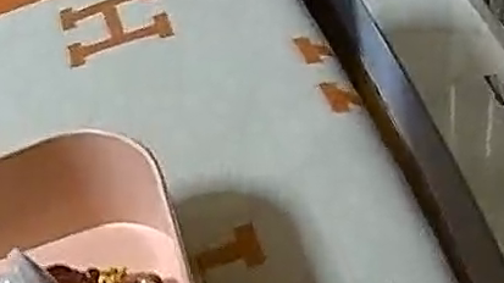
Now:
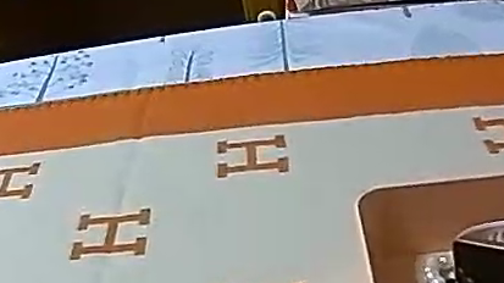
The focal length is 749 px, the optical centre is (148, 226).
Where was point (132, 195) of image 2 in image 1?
out of view
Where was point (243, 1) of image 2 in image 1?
out of view
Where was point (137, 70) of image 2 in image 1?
out of view
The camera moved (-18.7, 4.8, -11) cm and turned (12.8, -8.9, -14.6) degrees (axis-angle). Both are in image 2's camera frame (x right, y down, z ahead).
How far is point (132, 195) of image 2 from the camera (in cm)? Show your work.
In image 1: out of view, so can't triangulate
Estimated depth ≈ 47.6 cm
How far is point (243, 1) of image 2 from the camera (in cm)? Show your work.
In image 1: out of view, so can't triangulate
Estimated depth ≈ 129.8 cm
